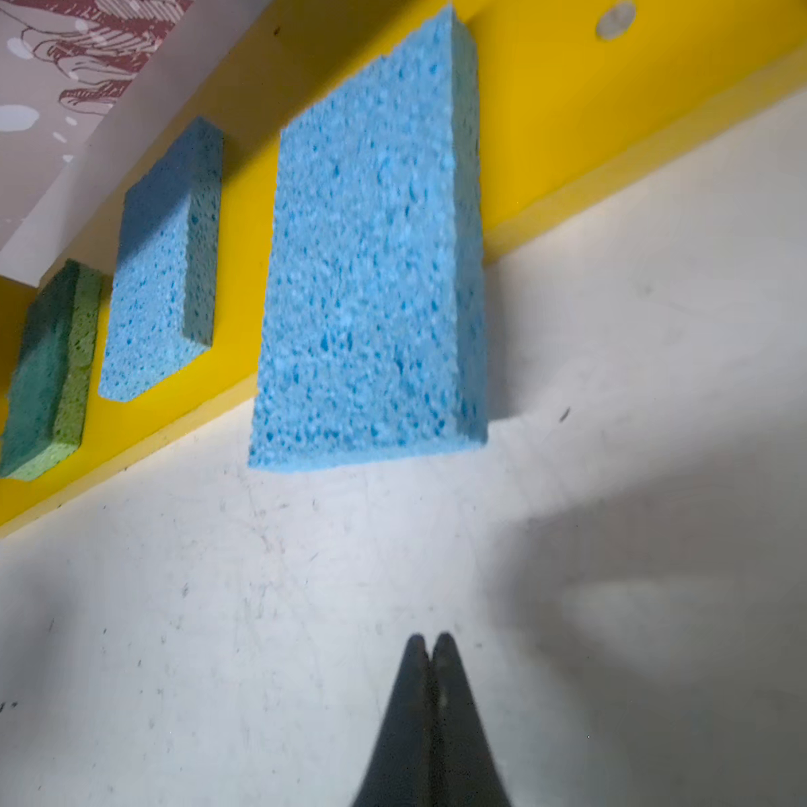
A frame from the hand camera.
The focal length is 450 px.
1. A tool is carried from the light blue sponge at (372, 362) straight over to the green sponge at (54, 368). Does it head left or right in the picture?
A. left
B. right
A. left
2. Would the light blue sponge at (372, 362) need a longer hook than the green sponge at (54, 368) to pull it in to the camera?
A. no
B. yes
A. no
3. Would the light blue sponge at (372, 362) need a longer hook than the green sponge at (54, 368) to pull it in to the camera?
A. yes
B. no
B. no
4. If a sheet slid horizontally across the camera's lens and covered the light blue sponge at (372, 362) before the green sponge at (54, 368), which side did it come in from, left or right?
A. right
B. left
A. right
